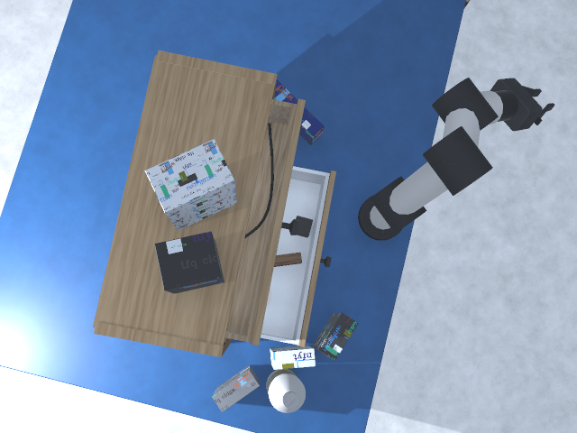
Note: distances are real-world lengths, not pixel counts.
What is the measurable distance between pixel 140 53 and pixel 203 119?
2.350 feet

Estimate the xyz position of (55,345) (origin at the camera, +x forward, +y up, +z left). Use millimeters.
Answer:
(1568, -297, 534)

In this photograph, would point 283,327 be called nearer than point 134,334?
No

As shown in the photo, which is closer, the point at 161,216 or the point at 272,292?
the point at 161,216

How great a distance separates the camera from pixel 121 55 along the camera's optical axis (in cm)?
168.0

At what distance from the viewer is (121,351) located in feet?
5.169

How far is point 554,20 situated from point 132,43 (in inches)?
63.51

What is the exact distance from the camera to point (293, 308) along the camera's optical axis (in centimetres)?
159.4

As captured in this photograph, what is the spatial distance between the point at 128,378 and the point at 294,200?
562 mm

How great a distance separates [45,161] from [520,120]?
107.5 cm

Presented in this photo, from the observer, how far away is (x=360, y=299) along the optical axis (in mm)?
1626

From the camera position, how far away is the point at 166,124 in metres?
1.050

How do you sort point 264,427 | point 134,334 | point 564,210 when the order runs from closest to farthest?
point 134,334 → point 264,427 → point 564,210

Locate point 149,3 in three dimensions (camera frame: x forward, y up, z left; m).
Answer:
(1.704, 0.531, 0.347)

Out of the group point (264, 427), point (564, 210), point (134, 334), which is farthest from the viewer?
point (564, 210)

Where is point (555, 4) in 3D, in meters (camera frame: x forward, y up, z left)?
(2.512, 0.776, -0.982)

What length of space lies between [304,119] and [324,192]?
7.43 inches

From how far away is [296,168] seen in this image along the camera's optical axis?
1.542m

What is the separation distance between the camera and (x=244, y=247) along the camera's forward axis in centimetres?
117.1

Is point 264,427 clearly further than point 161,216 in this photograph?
Yes

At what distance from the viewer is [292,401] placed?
4.228 ft

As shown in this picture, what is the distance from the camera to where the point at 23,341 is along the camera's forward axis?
1566mm

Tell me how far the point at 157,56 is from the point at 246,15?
27.75 inches
